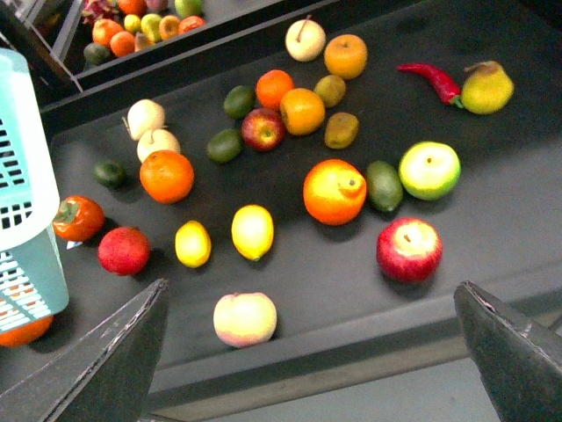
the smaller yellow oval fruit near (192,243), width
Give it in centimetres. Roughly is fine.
I'd estimate 6 cm.
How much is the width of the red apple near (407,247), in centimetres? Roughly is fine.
Probably around 8 cm.
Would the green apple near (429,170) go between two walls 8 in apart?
yes
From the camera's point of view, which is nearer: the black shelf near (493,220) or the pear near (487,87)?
Going with the black shelf.
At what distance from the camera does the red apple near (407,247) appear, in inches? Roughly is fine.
That's 17 in.
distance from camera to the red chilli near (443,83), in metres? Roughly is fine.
0.62 m from the camera.
